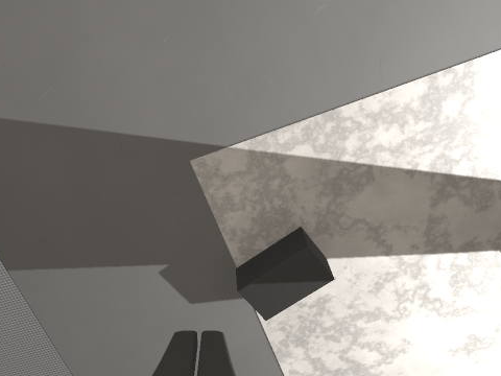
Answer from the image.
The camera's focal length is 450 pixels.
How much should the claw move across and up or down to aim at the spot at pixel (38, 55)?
You'd go 5.1 inches to the left and 1.0 inches up.
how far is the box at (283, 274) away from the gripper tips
It measures 10.0 inches.
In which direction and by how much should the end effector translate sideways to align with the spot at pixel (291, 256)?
Close to 2.0 inches to the right.
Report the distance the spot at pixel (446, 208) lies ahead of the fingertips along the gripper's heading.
Around 9.8 inches to go.
